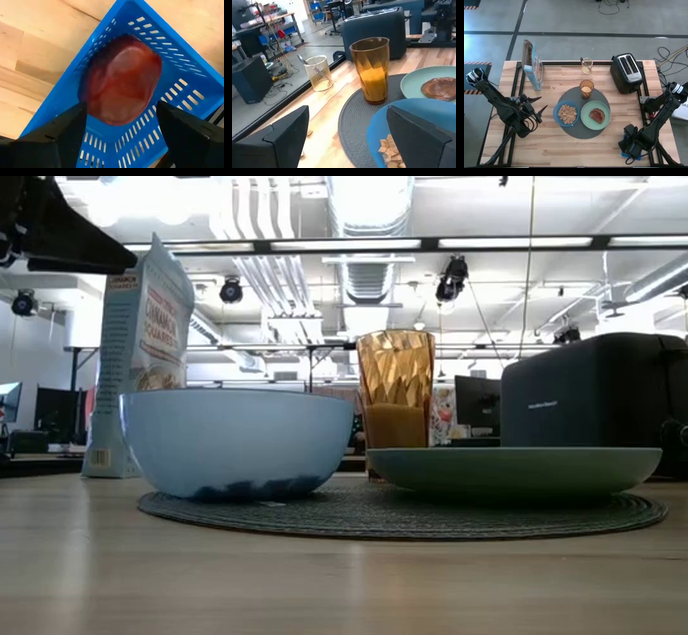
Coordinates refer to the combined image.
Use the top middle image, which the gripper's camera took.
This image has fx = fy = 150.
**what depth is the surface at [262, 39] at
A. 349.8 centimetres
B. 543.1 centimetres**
A

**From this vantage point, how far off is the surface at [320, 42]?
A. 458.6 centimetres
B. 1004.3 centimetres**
A

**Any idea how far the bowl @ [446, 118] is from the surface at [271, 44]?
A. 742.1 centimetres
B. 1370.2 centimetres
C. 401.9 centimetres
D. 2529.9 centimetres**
C

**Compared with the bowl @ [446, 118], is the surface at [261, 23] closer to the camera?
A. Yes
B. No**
B

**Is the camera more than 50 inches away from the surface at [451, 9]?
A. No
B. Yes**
A

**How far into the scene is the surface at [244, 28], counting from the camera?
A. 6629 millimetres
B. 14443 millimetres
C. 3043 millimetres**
C

